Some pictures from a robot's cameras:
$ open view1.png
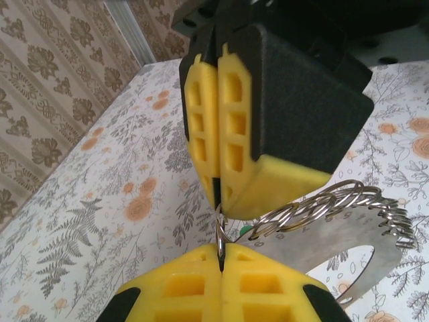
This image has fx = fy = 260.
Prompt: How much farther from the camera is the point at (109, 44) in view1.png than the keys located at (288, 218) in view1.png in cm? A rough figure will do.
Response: 63 centimetres.

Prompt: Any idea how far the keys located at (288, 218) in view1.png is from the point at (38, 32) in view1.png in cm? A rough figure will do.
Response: 69 centimetres.

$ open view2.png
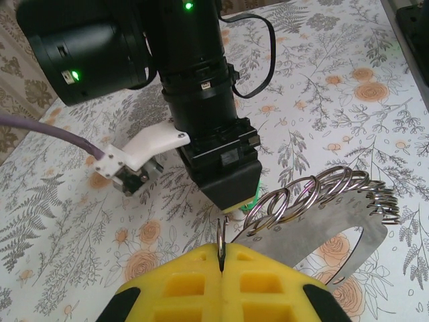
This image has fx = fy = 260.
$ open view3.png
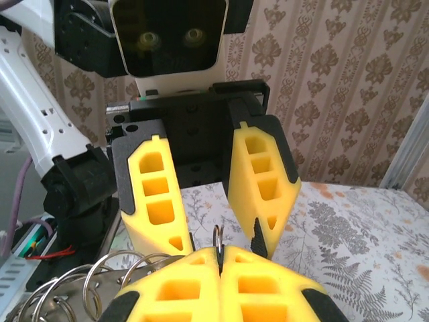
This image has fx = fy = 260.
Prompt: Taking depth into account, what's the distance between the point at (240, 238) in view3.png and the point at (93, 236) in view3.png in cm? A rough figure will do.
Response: 24 centimetres.

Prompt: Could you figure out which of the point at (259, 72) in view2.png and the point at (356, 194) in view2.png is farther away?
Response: The point at (259, 72) in view2.png.

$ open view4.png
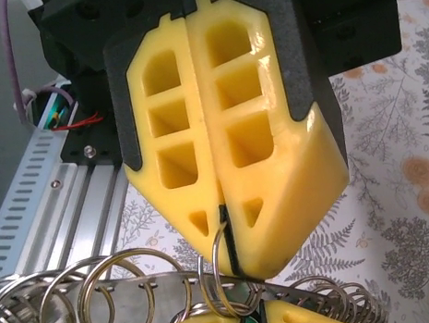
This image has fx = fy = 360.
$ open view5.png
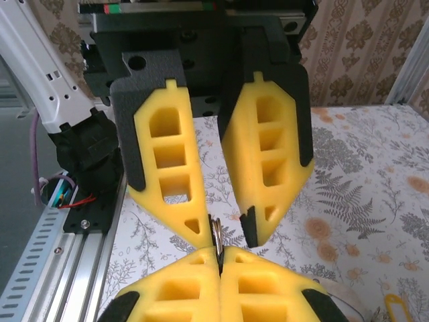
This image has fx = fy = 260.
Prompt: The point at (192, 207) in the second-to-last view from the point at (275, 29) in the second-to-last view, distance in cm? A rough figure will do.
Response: 4 centimetres.

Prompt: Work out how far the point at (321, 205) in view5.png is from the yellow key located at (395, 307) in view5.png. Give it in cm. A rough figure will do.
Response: 17 centimetres.

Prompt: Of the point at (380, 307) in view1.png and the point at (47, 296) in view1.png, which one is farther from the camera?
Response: The point at (47, 296) in view1.png.

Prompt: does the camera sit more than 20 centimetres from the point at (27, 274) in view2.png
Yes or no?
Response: Yes.

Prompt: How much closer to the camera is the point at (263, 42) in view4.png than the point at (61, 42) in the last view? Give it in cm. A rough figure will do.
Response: 52 centimetres.

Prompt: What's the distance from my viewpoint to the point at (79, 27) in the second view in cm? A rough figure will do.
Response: 16 centimetres.

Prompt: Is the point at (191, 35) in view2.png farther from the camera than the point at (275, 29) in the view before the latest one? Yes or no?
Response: Yes.

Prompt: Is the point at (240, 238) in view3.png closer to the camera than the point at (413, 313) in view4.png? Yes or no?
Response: No.

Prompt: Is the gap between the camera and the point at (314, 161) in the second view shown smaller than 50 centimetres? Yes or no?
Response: Yes.

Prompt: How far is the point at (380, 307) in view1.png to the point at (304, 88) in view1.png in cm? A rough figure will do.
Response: 24 centimetres.

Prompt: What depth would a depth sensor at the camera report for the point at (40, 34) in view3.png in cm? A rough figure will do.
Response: 27 centimetres.

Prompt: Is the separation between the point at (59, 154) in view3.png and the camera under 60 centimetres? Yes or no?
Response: Yes.

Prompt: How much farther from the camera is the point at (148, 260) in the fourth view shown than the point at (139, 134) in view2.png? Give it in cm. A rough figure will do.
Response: 11 centimetres.

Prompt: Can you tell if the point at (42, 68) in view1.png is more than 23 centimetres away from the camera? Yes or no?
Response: Yes.

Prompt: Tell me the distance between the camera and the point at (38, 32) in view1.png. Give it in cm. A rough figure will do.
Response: 56 centimetres.

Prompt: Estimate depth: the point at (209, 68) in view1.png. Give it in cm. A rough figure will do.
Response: 10 centimetres.

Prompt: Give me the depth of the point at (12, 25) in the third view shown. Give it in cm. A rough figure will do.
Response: 31 centimetres.

